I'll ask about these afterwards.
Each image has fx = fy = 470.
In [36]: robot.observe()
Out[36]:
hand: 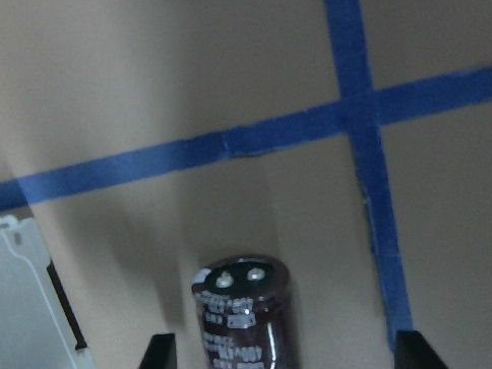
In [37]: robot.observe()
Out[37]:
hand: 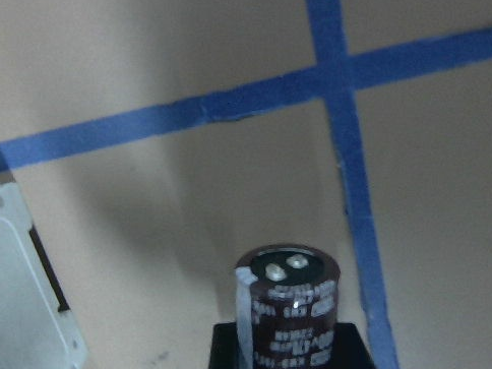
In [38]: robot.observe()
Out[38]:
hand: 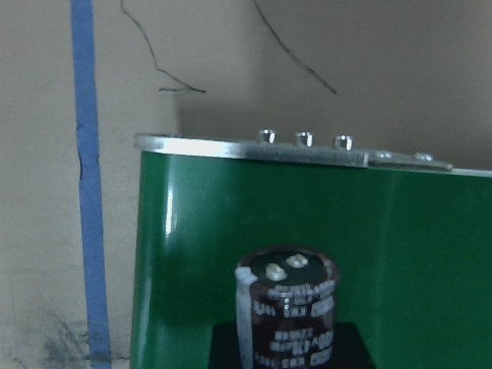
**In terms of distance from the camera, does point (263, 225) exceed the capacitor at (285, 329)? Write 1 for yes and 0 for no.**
1

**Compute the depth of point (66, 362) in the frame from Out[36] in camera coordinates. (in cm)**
15.7 centimeters.

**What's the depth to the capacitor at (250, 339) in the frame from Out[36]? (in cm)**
13.4 centimeters.

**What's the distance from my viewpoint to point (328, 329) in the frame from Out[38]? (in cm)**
13.4 centimeters.

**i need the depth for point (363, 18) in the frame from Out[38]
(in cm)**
23.5 centimeters.

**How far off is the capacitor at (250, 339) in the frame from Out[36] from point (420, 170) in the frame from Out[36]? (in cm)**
7.4 centimeters.

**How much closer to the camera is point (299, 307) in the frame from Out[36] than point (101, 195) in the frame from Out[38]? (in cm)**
6.9 centimeters.

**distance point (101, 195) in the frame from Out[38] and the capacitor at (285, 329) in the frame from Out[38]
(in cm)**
13.7 centimeters.

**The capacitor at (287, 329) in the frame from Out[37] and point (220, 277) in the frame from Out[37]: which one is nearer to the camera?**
The capacitor at (287, 329) in the frame from Out[37].

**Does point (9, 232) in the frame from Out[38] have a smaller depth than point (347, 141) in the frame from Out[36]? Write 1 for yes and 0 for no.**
0

